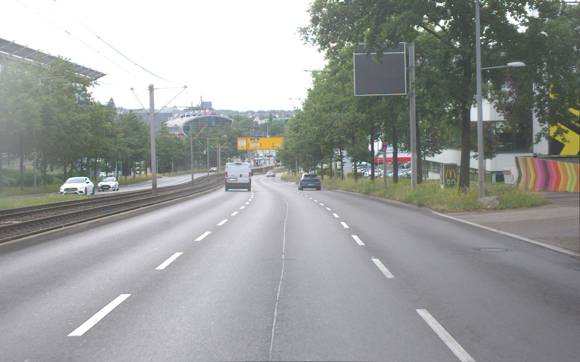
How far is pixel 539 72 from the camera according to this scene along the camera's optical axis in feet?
117

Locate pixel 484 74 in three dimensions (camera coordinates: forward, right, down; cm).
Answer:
(4150, 789, -411)

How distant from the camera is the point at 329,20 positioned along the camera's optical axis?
126 ft

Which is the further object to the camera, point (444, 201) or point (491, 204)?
point (444, 201)

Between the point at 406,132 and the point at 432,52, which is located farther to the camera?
the point at 406,132

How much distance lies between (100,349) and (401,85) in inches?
1583

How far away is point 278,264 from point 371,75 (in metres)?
32.8

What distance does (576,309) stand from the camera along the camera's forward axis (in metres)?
11.2

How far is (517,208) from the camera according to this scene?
1269 inches

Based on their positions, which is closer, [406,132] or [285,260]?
[285,260]

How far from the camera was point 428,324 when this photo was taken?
10.0 metres

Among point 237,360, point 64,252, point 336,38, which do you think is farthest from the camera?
point 336,38

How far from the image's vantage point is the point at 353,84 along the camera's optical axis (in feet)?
189

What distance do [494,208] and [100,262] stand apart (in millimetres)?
19037

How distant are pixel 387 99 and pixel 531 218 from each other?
25.7 meters

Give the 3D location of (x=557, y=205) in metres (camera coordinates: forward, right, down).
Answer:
(31.89, 8.30, 0.86)

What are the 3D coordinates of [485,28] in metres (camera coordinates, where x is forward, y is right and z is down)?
(36.75, 7.01, -5.25)

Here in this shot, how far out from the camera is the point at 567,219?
1031 inches

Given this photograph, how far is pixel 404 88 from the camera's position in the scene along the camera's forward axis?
4781cm

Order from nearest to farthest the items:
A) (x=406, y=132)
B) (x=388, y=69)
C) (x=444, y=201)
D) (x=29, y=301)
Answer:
(x=29, y=301)
(x=444, y=201)
(x=388, y=69)
(x=406, y=132)

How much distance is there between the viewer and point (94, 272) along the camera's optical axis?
48.6 ft

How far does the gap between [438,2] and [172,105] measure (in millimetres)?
36460

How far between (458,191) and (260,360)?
3318 cm
